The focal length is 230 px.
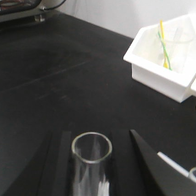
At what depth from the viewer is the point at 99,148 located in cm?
9.9

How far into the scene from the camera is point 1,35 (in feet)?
2.711

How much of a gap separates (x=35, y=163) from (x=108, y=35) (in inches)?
31.05

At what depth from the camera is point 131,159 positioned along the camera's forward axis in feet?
0.298

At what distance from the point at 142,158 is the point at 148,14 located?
684 mm

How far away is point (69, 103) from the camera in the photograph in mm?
493

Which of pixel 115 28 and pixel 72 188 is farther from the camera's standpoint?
pixel 115 28

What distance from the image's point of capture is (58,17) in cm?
101.4

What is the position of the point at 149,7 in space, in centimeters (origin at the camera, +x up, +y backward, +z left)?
(27.7, -68.3, -15.7)

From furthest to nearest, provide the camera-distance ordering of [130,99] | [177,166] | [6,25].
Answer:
[6,25] > [130,99] > [177,166]

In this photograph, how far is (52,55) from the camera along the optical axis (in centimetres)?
70.4

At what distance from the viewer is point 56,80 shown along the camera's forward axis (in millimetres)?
572

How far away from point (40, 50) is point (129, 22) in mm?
315

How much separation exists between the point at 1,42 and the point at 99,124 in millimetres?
547

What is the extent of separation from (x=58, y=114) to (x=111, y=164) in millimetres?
378

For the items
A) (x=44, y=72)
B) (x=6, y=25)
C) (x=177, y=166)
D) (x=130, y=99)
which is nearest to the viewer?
(x=177, y=166)

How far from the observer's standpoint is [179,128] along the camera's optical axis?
0.438 meters

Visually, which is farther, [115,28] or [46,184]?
[115,28]

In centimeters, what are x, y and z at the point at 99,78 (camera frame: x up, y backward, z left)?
(5.0, -59.0, -0.4)

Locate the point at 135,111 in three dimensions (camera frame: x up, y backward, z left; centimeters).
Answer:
(-2.8, -47.7, -7.8)

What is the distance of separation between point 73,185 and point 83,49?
0.699 metres

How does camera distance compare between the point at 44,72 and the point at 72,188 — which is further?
the point at 44,72

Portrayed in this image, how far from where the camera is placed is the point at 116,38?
2.607 ft
